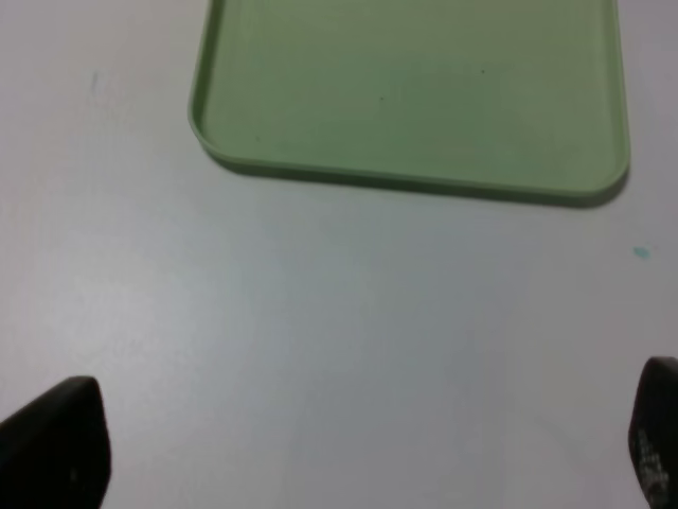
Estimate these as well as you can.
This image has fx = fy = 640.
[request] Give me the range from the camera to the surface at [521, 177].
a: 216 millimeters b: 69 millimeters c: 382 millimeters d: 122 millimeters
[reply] c: 382 millimeters
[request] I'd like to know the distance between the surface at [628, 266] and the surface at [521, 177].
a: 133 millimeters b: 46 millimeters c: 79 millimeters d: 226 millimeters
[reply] c: 79 millimeters
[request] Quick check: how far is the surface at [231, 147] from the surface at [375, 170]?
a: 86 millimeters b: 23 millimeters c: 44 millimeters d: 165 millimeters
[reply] a: 86 millimeters
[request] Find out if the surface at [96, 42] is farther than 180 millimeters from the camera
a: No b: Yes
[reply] b: Yes
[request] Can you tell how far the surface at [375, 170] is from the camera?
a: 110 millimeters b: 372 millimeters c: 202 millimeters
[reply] b: 372 millimeters
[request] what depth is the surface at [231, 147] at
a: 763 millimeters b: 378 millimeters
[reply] b: 378 millimeters
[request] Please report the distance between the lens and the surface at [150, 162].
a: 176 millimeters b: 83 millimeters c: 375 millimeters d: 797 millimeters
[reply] c: 375 millimeters
